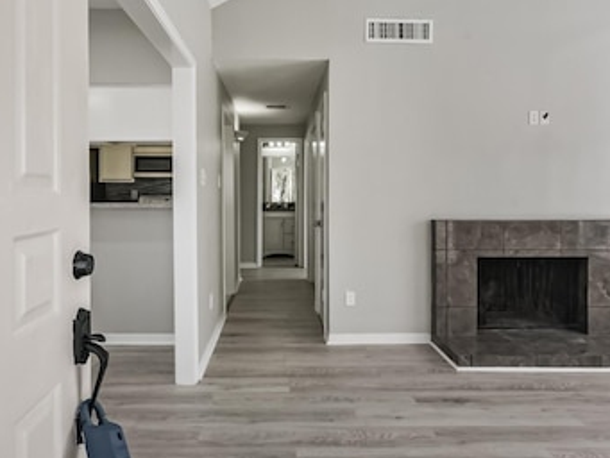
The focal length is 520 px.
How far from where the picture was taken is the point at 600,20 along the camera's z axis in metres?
4.13

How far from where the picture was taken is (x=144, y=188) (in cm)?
419

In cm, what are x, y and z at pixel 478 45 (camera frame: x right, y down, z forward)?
(138, -148, 412)

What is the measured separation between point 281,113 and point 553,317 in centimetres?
403

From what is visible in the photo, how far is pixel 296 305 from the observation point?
5.75 m

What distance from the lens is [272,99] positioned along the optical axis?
570 centimetres

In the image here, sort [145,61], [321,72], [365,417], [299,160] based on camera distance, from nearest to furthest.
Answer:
[365,417], [145,61], [321,72], [299,160]

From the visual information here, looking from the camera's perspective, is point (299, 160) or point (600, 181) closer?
point (600, 181)

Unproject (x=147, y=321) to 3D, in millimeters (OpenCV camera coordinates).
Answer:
(-1252, 718, 4098)

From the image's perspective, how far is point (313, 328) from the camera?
188 inches

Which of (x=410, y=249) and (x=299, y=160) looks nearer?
(x=410, y=249)

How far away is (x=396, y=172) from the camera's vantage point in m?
4.17

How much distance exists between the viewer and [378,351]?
13.3 feet

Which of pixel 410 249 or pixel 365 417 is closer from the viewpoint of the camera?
pixel 365 417

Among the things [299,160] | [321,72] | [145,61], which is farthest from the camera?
[299,160]

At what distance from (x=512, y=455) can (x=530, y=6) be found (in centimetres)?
336

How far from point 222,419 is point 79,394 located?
1.79 meters

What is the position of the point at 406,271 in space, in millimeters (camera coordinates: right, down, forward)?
(811, 325, 4243)

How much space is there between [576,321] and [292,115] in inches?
166

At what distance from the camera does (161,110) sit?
3.85 m

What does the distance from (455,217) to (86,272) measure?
3.56 metres

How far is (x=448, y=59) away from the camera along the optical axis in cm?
412

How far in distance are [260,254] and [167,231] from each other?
4584mm
